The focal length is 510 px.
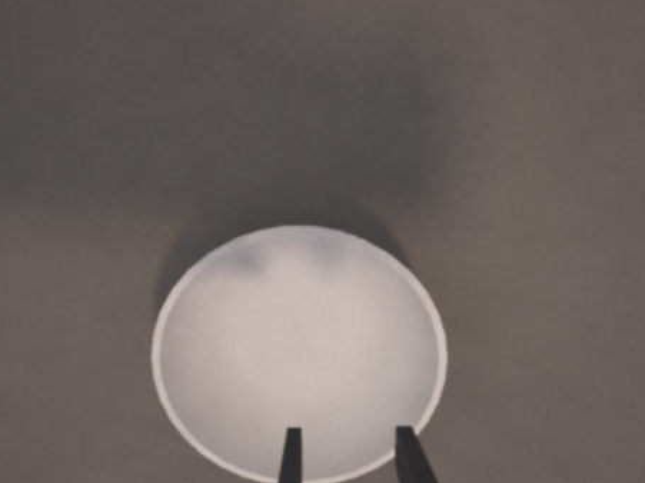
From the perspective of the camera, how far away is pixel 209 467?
24.8cm

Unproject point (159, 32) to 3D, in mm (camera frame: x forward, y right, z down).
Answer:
(190, -61, -78)

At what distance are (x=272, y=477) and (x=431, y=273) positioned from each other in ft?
0.360

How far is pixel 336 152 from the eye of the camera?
0.205 meters

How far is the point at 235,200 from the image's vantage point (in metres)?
0.209

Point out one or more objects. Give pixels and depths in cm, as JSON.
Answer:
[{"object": "bowl", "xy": [298, 353], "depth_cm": 22.6}]

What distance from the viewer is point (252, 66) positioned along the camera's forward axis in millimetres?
195

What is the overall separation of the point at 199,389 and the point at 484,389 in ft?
0.430

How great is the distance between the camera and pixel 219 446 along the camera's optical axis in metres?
0.209

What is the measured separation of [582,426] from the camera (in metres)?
0.246

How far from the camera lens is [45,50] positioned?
0.625 ft

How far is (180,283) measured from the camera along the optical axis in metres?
0.182

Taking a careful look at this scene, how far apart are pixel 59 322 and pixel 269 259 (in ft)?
0.333

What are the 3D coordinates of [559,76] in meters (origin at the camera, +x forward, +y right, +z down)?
(0.199, 0.090, -0.063)

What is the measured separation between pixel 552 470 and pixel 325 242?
0.171 meters
